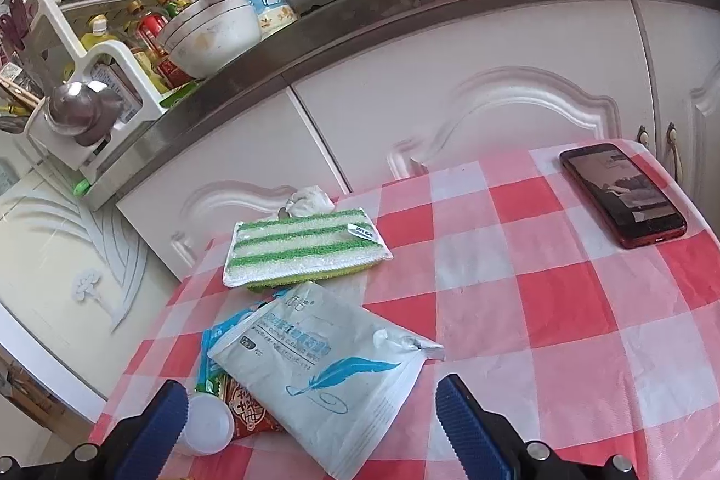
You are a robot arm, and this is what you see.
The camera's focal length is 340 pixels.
- Trimming the picture strip by strip from its top, does the green-striped pack survive longer than the pale pouch?
- no
- If every pixel's y were replaced by height minus y, which side would the red wrapper land on, left or right?
- left
- If the robot shifts sideways to the camera's left, does it go toward or away from the red wrapper?
- toward
- Cutting away the image from the top down, is the pale pouch gone before the green-striped pack?
- no
